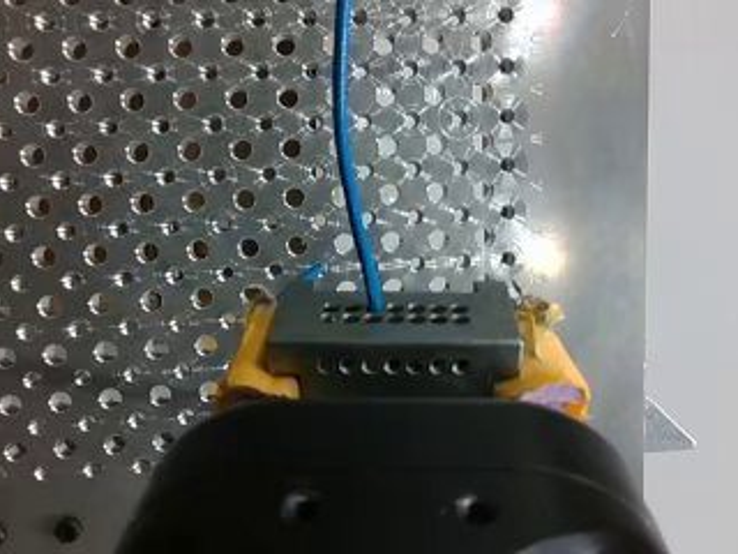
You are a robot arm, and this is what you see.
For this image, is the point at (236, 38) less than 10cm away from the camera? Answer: No
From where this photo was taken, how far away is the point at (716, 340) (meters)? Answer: 0.333m, roughly.
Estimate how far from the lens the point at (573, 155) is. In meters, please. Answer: Around 0.294m.
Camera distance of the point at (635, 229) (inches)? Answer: I'd say 11.8in.
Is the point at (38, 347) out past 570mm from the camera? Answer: No
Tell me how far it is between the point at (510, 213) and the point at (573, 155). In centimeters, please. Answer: About 3.6cm, straight-line.
